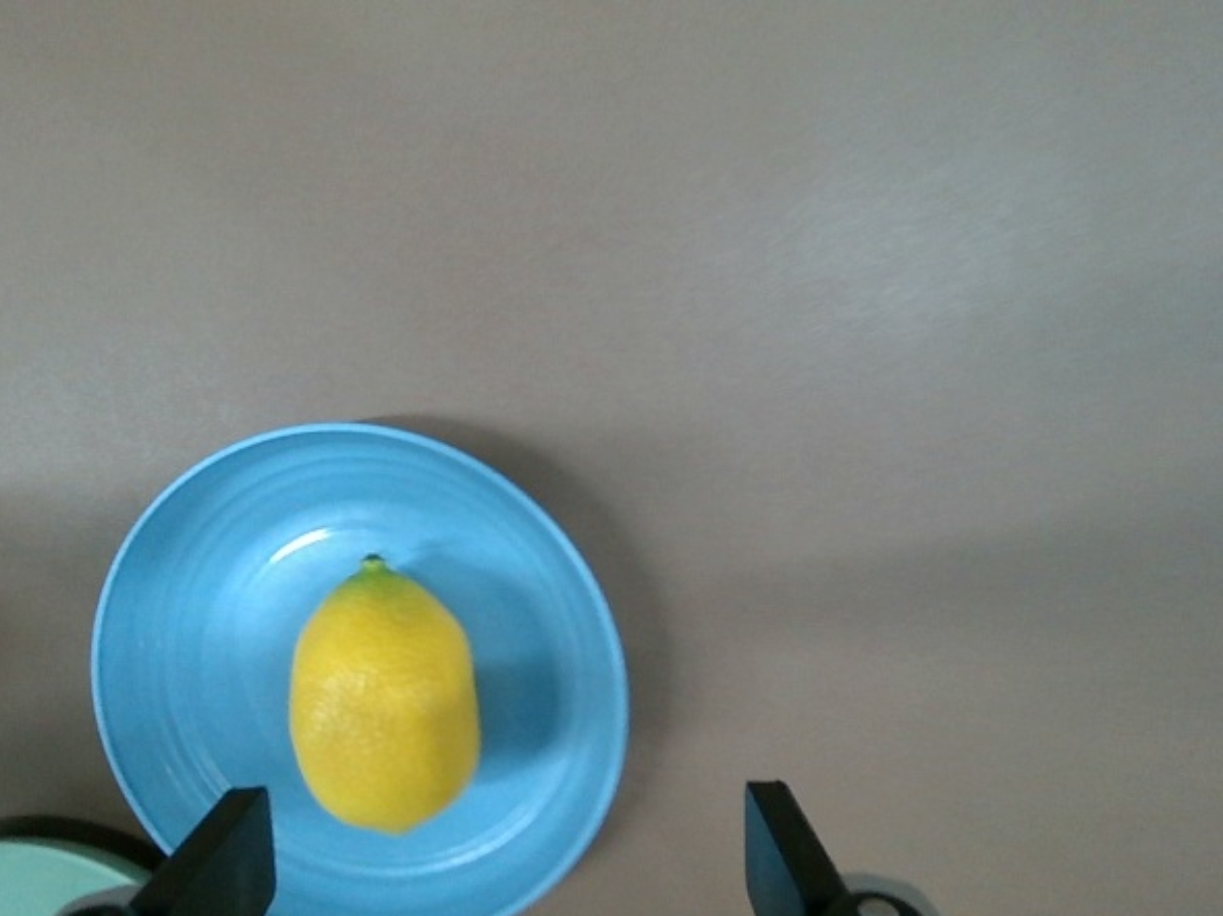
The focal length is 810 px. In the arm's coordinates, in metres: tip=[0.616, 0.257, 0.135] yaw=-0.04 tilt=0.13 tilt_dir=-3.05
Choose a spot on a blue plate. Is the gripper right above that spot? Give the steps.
Blue plate: pixel (518, 624)
Spot straight below the gripper: (573, 627)
Gap right in the image ~ -0.020 m
Gap up in the image ~ -0.002 m
Image right, in the arm's axes = (cos(yaw), sin(yaw)) = (cos(-0.04), sin(-0.04)) = (0.999, -0.040)
Image up, in the arm's axes = (-sin(yaw), cos(yaw)) = (0.040, 0.999)
Move = gap right * image right + gap up * image up = -0.020 * (0.999, -0.040) + (-0.002) * (0.040, 0.999) = (-0.020, -0.001) m
Target = tip + move = (0.616, 0.257) + (-0.020, -0.001) = (0.596, 0.256) m
Distance to move = sqrt((-0.020)**2 + (-0.001)**2) = 0.02002 m
Lined up (within 0.02 m)? 0.02002 >= 0.02, so no
